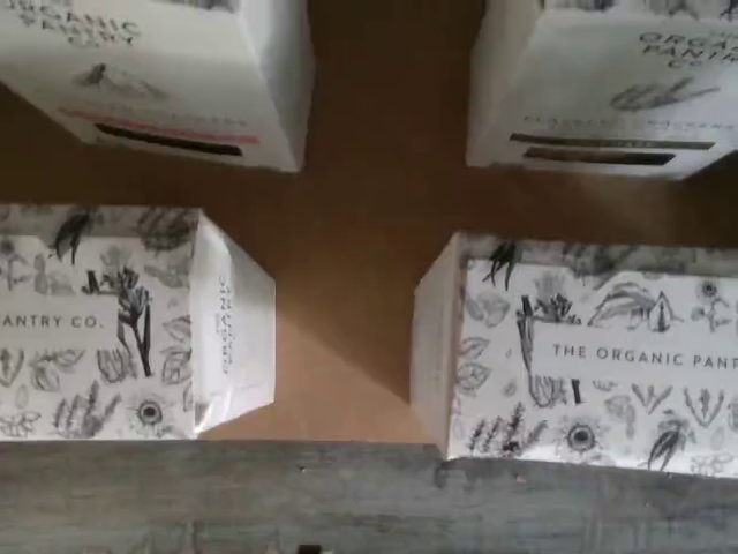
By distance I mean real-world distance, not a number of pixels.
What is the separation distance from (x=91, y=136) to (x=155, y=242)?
21.2 centimetres

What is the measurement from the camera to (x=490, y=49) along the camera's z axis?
1.079ft

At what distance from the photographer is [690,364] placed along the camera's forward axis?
18.9 centimetres

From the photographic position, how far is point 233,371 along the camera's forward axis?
22.3 centimetres

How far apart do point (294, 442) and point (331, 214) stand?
15.1cm

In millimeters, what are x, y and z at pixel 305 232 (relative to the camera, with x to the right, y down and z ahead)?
(-40, -31, 379)

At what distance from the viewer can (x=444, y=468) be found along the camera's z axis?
1.439 ft

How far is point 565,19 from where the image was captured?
231 mm

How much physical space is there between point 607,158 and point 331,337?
17.3 cm

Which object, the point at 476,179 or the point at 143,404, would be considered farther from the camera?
the point at 476,179

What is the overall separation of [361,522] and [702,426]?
0.28 meters

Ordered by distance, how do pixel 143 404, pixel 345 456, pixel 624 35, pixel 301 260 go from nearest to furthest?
pixel 143 404, pixel 624 35, pixel 301 260, pixel 345 456

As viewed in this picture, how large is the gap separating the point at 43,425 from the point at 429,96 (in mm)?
275

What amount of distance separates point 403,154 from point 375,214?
37 millimetres

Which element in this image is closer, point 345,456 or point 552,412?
point 552,412

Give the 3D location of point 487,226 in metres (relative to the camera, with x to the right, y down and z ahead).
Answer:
(0.060, -0.035, 0.385)

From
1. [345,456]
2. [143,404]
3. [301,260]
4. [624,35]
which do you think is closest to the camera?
[143,404]

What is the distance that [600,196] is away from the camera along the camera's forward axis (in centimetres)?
38.9

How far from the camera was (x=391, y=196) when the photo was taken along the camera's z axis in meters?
0.38

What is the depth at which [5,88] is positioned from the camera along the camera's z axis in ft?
1.26

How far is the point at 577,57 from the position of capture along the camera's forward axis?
256 millimetres

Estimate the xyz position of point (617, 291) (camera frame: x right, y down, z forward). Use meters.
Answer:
(0.065, 0.000, 0.192)

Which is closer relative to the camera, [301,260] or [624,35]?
[624,35]
